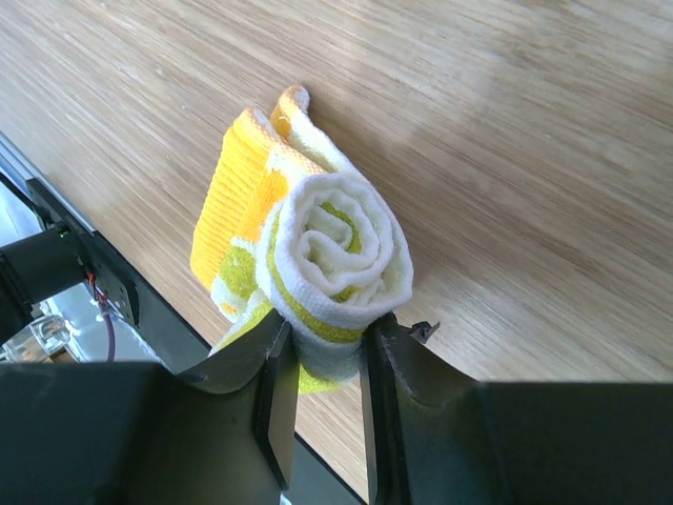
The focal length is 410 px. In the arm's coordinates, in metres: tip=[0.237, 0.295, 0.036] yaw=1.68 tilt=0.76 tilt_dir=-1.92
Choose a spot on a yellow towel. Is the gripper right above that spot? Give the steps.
Yellow towel: pixel (337, 258)
Where the gripper would land: (370, 272)
Error right in the image ≈ 0.017 m, ignoring height (the point only appears left of the landing spot because of the viewpoint)
Error up in the image ≈ 0.033 m
Image right, in the arm's axes = (cos(yaw), sin(yaw)) = (cos(1.68), sin(1.68)) = (-0.109, 0.994)
Image up, in the arm's axes = (-sin(yaw), cos(yaw)) = (-0.994, -0.109)
Move = error right * image right + error up * image up = 0.017 * (-0.109, 0.994) + 0.033 * (-0.994, -0.109) = (-0.035, 0.013) m
New position = tip + move = (0.237, 0.295) + (-0.035, 0.013) = (0.202, 0.308) m
Distance to move = sqrt((-0.035)^2 + 0.013^2) = 0.037 m
Lined up (within 0.02 m)? 0.037 >= 0.02, so no
